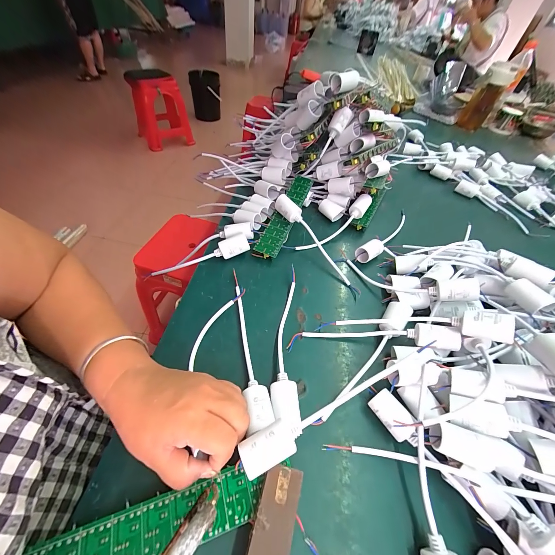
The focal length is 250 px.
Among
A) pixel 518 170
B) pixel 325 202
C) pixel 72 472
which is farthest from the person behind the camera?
pixel 518 170

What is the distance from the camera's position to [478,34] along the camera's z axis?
4.765ft

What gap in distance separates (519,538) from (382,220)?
435 mm

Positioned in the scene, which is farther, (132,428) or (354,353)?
(354,353)

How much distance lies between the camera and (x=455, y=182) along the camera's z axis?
0.618 metres

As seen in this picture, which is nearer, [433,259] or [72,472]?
[72,472]

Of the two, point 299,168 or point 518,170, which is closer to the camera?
point 299,168

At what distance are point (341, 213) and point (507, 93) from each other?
0.827 metres

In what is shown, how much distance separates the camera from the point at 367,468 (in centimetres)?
24.1

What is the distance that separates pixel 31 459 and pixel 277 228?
371mm

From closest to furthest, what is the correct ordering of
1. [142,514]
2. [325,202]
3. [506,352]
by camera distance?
[142,514] → [506,352] → [325,202]

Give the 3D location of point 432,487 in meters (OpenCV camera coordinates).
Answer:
(0.148, 0.200, 0.237)

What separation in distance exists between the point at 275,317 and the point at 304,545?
213mm

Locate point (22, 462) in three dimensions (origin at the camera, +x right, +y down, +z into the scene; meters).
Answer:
(-0.167, 0.121, 0.164)

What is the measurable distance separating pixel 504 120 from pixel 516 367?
1035 mm

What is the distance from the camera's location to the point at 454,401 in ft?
0.828

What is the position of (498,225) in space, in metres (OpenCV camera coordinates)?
(0.478, -0.112, 0.541)

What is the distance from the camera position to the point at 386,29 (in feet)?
6.622

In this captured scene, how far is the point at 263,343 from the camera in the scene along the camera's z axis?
0.308 m

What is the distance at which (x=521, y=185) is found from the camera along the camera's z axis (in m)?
0.595

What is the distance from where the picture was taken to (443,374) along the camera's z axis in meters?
0.284

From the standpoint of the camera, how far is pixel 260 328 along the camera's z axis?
32.4 cm

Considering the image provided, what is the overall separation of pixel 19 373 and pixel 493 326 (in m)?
0.409
